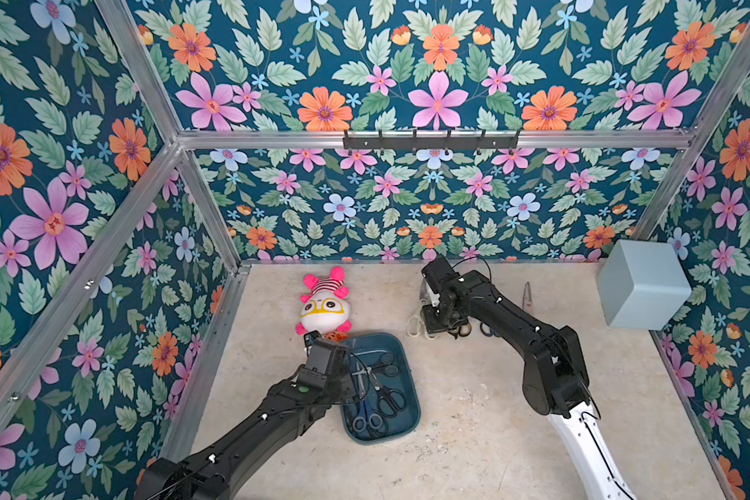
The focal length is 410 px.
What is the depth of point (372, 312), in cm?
112.5
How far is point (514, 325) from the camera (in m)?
0.698
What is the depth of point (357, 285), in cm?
118.0
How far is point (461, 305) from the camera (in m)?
0.799
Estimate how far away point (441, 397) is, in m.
0.957
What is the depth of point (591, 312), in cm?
111.9
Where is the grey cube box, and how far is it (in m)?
(642, 284), 0.967 m
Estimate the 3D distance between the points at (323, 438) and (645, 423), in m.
0.713
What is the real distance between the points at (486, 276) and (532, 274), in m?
0.467
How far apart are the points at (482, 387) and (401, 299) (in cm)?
33.5
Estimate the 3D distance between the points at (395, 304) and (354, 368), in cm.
23.5
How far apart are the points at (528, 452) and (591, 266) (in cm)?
63.1
